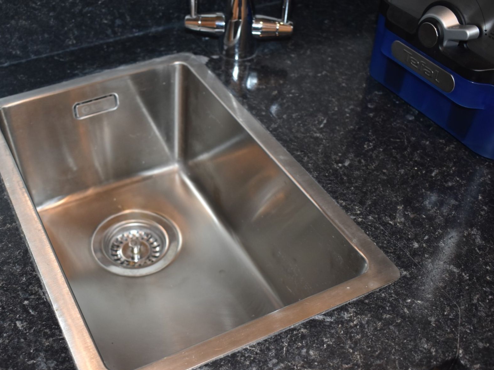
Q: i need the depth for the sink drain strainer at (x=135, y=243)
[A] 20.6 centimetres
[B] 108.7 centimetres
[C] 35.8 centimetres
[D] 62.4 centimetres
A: B
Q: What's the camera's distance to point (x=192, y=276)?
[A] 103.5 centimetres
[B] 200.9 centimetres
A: A
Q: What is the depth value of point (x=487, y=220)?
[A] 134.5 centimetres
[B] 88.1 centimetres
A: B
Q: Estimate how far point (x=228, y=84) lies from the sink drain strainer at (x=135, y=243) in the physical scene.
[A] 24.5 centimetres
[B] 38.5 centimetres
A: A
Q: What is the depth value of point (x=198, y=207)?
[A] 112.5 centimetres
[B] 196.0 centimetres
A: A
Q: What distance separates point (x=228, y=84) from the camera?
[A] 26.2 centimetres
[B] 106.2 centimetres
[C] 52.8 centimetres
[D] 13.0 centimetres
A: B
